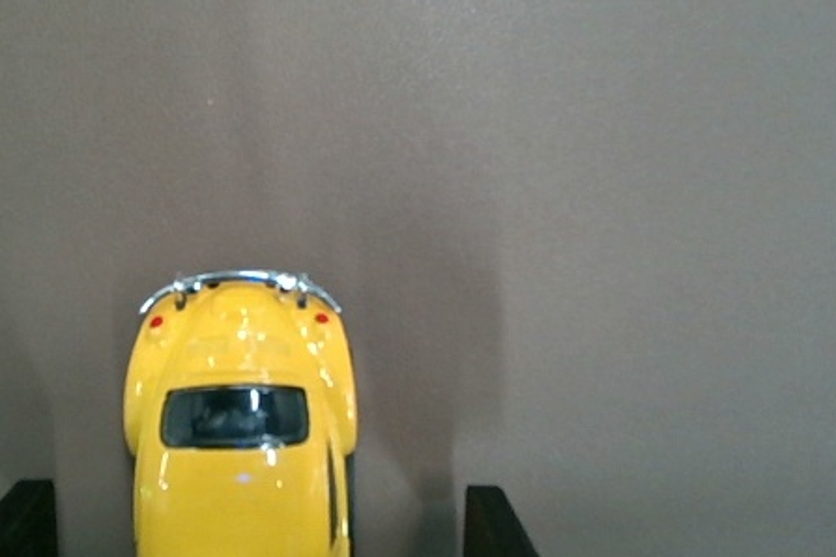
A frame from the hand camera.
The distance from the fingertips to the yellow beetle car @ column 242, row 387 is 5 centimetres.
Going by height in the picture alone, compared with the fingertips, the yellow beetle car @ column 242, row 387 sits higher.
